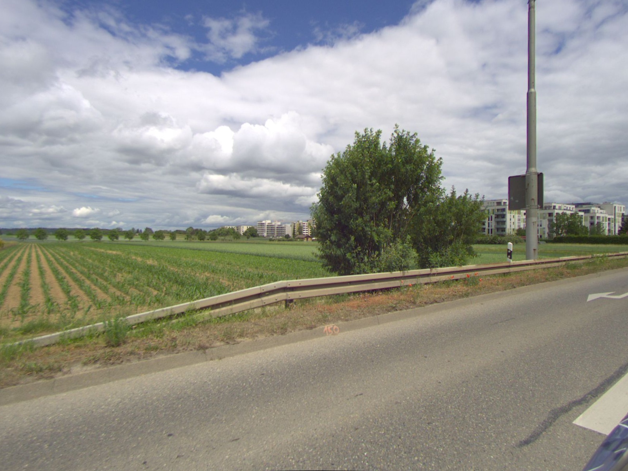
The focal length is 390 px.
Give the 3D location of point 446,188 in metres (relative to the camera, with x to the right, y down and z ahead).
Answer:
(3.02, -1.03, 8.81)

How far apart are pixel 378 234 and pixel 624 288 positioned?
7779 mm

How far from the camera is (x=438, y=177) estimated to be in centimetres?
856

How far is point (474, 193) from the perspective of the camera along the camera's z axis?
33.6 feet

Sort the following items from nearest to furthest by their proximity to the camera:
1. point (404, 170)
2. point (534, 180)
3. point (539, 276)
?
point (404, 170) → point (539, 276) → point (534, 180)

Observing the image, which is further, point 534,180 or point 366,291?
point 534,180

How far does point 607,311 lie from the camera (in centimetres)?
755

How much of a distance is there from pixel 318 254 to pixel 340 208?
1097 millimetres

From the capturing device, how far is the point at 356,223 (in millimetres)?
8066

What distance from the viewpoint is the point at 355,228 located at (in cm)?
807

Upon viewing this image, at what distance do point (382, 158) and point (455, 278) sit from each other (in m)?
3.57

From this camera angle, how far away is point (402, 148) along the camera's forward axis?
8248 millimetres

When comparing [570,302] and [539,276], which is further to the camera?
[539,276]

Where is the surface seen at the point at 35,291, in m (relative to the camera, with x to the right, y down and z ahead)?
(-13.07, 2.53, 18.50)

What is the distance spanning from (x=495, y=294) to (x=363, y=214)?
352cm

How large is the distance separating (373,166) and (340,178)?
0.75 metres

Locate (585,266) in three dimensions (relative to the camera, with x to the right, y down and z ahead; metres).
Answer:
(9.81, 1.07, 13.99)

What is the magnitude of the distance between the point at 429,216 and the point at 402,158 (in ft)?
4.86

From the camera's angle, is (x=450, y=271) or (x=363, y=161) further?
(x=450, y=271)

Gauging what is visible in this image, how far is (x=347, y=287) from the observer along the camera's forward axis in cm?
721

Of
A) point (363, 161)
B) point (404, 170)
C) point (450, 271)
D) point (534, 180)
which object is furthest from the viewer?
point (534, 180)

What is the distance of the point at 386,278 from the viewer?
804 cm

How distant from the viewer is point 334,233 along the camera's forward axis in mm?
8080
